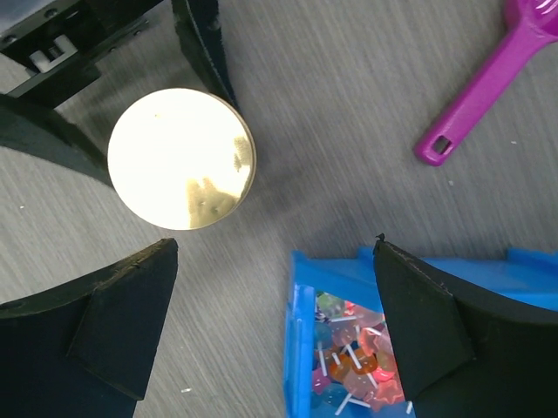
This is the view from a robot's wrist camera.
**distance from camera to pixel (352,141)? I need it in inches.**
I'd say 10.7 inches.

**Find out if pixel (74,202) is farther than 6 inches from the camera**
yes

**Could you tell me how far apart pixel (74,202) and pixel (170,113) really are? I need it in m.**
Roughly 0.124 metres.

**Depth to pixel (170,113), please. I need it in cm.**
Depth: 19.0 centimetres.

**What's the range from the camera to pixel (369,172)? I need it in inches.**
Close to 10.8 inches.

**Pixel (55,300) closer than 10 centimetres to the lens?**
yes

